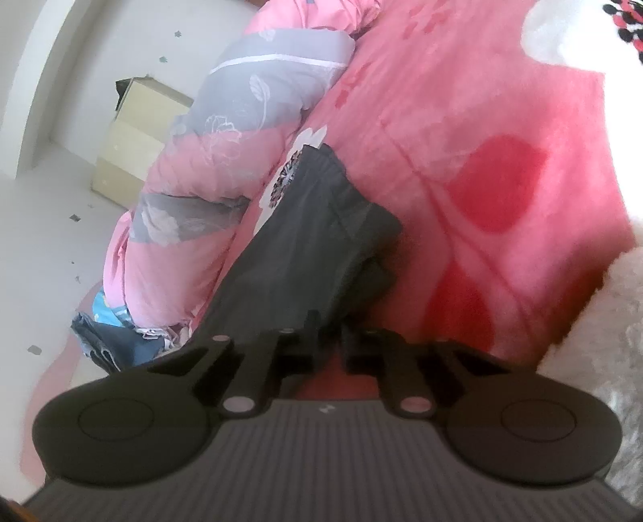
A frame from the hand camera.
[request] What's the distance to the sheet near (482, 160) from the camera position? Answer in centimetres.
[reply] Somewhere near 13.0cm.
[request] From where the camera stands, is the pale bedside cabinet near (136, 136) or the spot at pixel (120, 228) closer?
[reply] Pretty sure it's the spot at pixel (120, 228).
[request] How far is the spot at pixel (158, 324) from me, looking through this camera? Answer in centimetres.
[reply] About 71.5cm from the camera.
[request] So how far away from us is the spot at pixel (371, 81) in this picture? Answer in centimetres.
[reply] About 39.2cm from the camera.
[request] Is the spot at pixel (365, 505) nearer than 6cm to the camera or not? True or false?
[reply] True
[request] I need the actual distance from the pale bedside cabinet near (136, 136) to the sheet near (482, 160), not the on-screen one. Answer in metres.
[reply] Estimated: 2.677m.
